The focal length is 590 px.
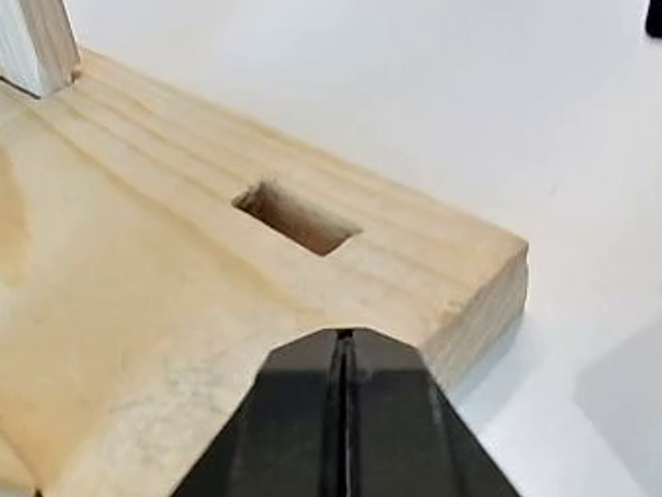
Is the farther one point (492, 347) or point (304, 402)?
point (492, 347)

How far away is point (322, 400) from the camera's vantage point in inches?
2.88

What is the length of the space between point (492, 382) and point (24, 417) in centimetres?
10.1

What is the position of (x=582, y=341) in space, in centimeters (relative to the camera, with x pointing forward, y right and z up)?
(14.2, 6.1, -2.3)

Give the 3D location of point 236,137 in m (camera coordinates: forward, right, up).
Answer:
(0.175, -0.027, 0.032)

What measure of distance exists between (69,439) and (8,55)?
0.155 meters

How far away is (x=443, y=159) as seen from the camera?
205 millimetres

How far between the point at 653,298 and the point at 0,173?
0.603 ft

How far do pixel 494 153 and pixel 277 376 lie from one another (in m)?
0.147

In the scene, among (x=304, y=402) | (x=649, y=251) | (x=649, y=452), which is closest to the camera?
(x=304, y=402)

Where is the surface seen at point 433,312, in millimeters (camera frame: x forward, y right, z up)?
(119, 21, -13)

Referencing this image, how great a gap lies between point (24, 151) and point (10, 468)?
114mm

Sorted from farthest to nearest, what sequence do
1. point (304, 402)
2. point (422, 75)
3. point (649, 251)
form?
1. point (422, 75)
2. point (649, 251)
3. point (304, 402)

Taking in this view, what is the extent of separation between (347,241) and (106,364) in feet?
0.192

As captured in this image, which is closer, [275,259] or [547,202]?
[275,259]

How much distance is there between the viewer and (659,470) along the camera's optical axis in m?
0.115

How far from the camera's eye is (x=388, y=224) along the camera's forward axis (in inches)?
5.48

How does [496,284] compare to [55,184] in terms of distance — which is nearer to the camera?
[496,284]

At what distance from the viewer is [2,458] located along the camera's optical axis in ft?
0.339

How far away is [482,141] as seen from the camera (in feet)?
0.686

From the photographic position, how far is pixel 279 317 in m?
0.123

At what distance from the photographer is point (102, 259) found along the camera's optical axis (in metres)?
0.145

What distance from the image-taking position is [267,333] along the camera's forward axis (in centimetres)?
12.1
